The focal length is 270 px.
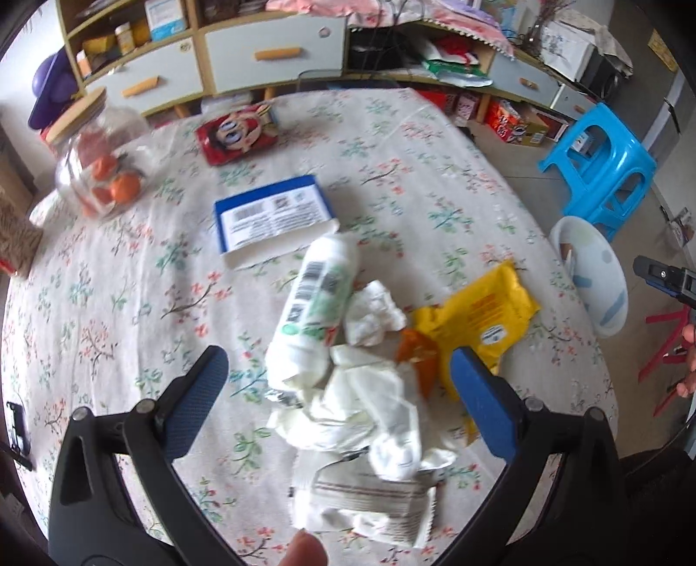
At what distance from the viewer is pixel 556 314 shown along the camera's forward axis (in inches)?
7.69

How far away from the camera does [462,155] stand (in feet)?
0.94

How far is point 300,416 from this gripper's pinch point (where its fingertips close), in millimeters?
48

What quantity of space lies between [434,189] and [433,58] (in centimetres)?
78.3

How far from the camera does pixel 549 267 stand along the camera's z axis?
0.721 ft

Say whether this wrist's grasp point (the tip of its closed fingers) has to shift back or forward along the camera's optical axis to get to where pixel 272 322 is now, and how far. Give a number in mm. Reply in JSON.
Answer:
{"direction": "forward", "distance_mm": 55}

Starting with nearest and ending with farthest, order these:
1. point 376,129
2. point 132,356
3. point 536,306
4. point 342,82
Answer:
point 132,356
point 536,306
point 376,129
point 342,82

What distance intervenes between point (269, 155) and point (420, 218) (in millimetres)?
171

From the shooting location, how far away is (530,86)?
2.247 feet

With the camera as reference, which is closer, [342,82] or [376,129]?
[376,129]

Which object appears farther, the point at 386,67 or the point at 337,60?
the point at 386,67

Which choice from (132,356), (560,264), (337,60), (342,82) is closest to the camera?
(132,356)

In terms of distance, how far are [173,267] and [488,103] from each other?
1272 millimetres

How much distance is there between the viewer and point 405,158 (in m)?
0.27

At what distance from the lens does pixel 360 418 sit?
0.399ft

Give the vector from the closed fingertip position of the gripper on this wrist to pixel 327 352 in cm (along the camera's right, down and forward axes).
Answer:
(-0.6, 1.1, 2.0)

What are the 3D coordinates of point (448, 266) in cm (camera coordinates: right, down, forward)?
(9.4, -0.6, 21.4)

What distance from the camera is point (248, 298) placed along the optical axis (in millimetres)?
193

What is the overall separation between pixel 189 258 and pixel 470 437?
10.36 inches

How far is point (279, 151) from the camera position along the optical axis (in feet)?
0.88

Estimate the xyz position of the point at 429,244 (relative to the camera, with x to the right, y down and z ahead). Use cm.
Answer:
(8.0, -2.5, 22.3)

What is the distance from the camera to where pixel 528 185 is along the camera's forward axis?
767 mm

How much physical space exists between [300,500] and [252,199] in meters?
0.22

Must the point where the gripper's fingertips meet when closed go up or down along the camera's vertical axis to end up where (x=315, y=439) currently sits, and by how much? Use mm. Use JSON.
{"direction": "down", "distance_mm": 55}

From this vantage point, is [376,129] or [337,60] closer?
[376,129]

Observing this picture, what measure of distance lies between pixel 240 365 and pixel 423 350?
0.12 metres

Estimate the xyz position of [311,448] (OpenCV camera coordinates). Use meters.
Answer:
(-0.015, 0.101, 0.131)
